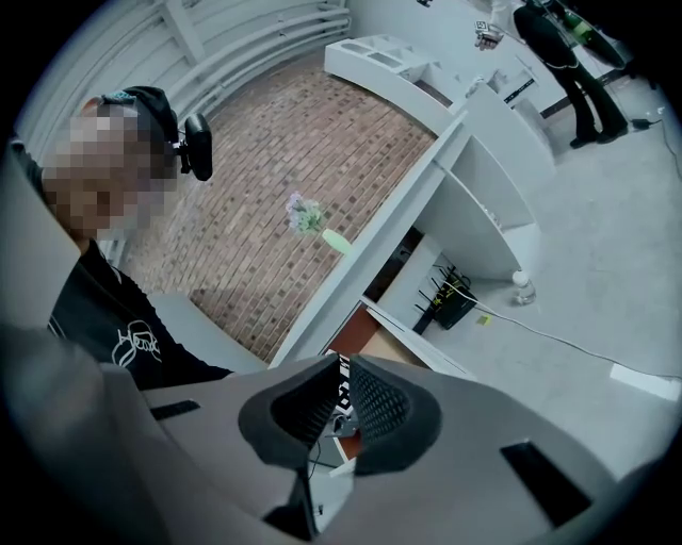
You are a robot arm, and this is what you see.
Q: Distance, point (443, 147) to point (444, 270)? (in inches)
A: Around 30.9 inches, point to point.
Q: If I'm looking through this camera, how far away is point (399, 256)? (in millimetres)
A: Around 1080 millimetres.
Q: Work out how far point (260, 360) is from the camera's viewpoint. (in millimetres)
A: Roughly 952 millimetres from the viewpoint.
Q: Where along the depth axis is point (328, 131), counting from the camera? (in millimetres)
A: Around 1016 millimetres.
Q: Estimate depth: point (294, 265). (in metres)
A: 1.023 metres from the camera.
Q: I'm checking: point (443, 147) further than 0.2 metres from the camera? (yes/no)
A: Yes.
